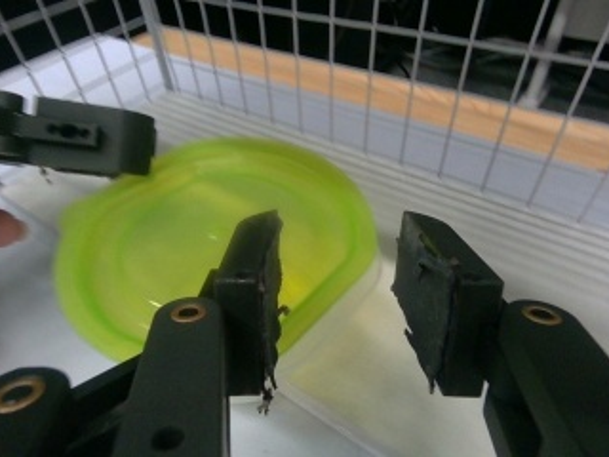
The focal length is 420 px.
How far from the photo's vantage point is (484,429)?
0.490ft

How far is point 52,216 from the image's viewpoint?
24.4 centimetres

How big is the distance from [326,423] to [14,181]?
0.252 m

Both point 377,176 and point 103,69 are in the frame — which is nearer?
point 377,176

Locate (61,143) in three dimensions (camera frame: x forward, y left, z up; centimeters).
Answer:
(14.3, 8.5, 3.0)

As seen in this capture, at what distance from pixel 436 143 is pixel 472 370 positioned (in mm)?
227

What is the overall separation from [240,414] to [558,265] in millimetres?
163

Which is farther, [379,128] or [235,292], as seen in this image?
[379,128]

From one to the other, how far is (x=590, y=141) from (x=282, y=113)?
0.770 ft

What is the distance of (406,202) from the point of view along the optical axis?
23.7 centimetres

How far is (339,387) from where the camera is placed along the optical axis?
0.537ft

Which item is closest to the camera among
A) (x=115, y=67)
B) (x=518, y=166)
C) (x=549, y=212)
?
(x=549, y=212)

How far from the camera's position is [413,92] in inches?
14.65

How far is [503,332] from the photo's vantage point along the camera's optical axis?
6.8cm

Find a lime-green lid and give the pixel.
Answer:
(181, 223)

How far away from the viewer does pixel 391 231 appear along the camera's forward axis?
221 mm

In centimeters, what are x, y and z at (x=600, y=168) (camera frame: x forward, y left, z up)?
(29.4, -20.9, 4.2)

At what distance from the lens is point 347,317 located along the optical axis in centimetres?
18.6
